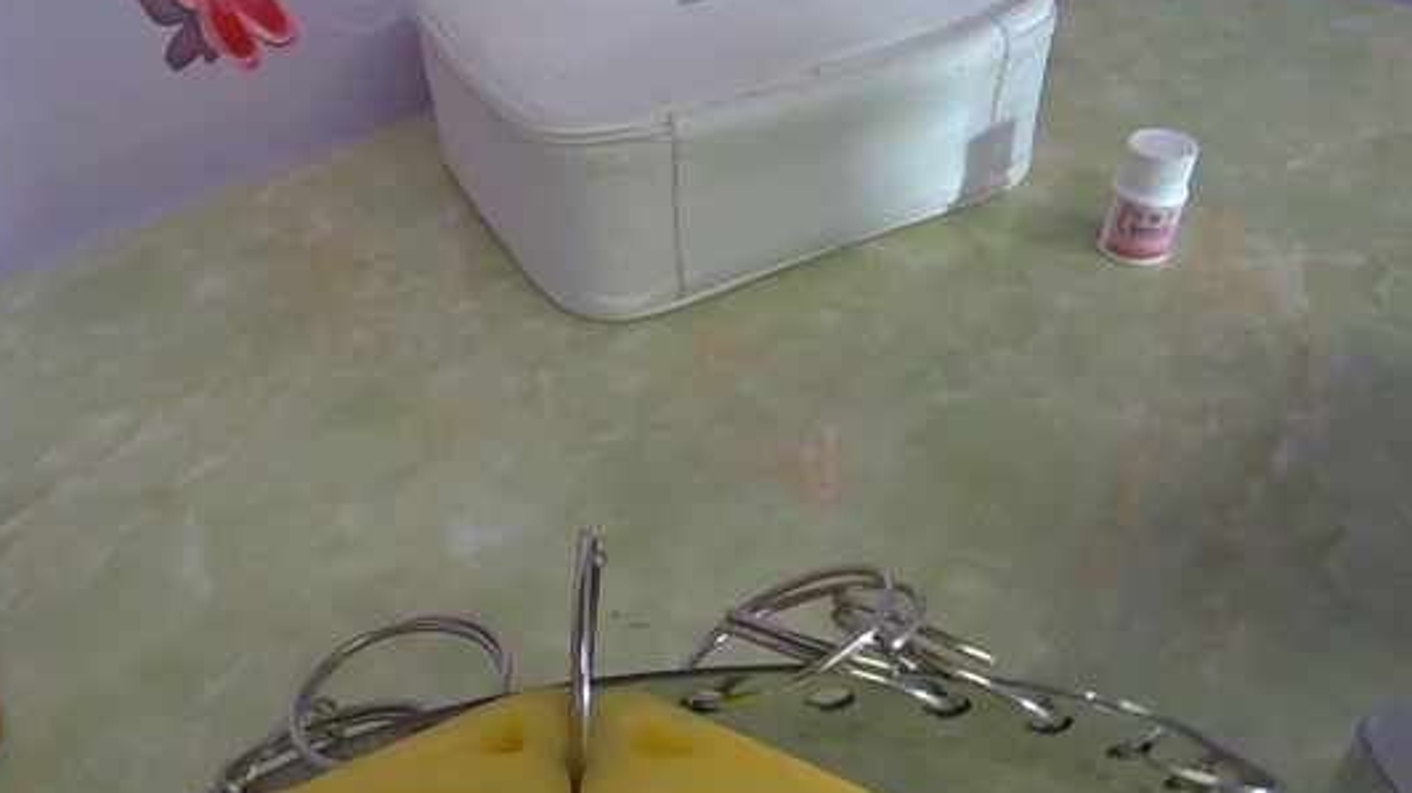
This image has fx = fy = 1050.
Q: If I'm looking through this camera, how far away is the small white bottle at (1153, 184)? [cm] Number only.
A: 41.2
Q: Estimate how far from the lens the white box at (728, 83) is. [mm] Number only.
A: 408
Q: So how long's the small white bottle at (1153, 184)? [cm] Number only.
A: 5.6
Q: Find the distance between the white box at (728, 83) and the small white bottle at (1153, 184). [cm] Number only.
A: 17.4
